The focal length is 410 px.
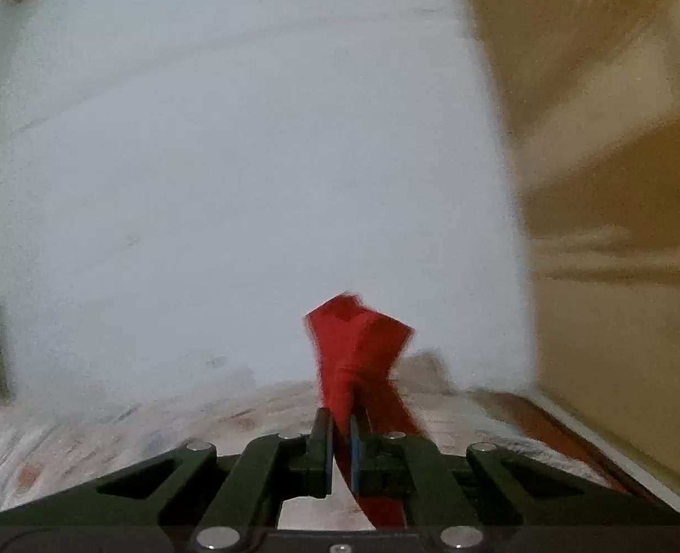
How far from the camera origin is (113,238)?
1.46 meters

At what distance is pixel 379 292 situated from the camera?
1.35 meters

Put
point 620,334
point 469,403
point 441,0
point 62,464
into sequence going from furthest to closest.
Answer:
point 441,0, point 469,403, point 620,334, point 62,464

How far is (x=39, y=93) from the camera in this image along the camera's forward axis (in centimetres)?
153.8

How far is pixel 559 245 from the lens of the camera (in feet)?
3.32

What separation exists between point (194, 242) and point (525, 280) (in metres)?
1.15

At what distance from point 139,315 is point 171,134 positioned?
2.304 feet

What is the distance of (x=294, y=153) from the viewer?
1.39 metres

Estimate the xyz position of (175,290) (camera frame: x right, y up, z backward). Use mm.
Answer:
(-595, -42, -1430)

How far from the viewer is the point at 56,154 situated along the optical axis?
59.28 inches

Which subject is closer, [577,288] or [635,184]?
[635,184]

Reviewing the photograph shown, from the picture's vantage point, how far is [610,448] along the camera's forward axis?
69.8 cm

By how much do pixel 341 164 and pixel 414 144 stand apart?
25.3 cm

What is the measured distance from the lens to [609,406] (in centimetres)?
77.3

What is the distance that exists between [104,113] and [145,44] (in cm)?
35.3

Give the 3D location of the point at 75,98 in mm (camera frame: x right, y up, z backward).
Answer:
(-1207, 853, -1506)

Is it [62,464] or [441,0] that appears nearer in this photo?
[62,464]

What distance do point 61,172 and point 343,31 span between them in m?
1.32

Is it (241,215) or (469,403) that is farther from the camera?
(241,215)

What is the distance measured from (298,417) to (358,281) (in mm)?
715

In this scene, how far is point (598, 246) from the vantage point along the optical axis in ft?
2.59

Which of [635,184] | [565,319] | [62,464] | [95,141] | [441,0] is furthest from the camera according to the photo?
[95,141]

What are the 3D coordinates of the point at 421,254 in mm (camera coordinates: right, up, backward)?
(266, 73, -1337)
